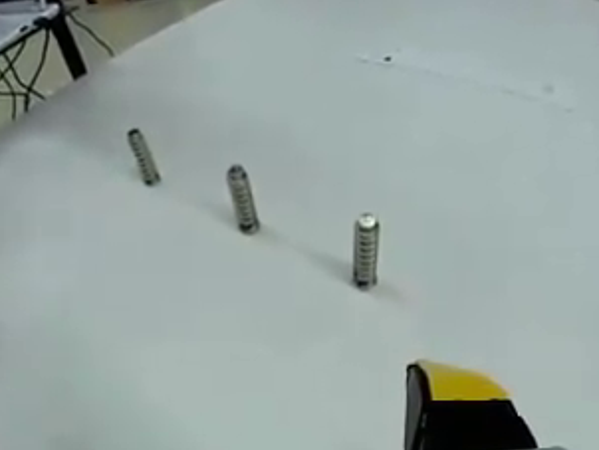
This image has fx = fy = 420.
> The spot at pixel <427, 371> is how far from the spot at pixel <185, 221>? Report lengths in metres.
0.276 m
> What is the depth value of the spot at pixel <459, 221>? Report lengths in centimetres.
31.7 cm
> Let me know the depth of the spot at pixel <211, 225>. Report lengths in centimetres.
34.0 cm
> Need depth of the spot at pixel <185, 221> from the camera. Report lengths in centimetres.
34.7 cm
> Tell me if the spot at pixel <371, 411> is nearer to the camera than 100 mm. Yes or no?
No
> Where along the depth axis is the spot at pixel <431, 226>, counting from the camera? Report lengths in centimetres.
31.6 cm
